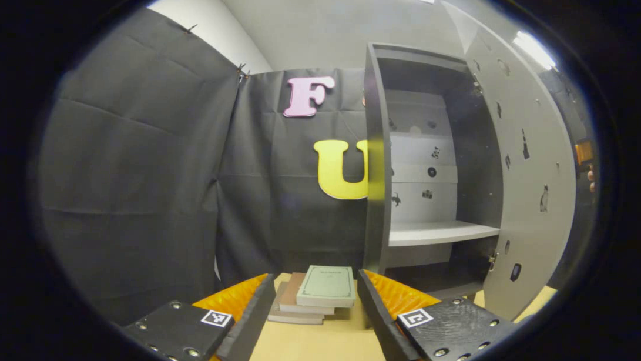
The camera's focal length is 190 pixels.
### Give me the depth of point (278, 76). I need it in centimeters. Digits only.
110.2

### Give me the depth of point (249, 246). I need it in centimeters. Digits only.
92.9

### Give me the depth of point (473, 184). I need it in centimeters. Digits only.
51.7

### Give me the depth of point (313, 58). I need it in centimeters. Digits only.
234.7

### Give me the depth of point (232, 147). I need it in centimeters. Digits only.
100.6

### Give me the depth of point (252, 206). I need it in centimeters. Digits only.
95.2

